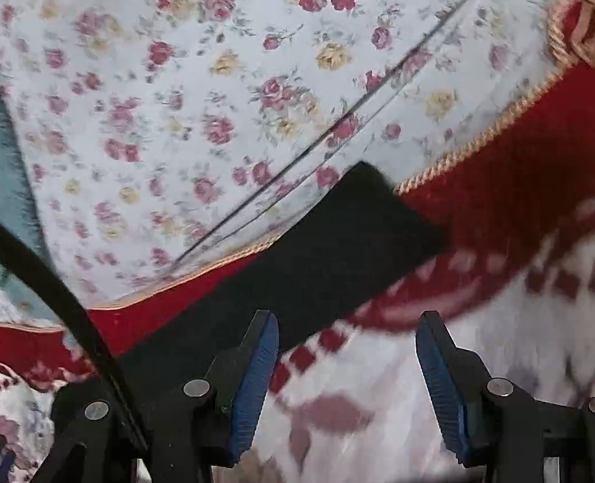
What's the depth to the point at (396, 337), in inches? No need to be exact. Around 10 inches.
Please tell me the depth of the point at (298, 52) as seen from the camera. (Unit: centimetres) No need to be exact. Around 26 centimetres.
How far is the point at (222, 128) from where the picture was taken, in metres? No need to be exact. Around 0.30 metres.
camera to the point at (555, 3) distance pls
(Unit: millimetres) Around 171 millimetres.
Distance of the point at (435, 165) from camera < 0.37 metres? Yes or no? Yes.
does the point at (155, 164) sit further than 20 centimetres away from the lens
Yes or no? Yes.
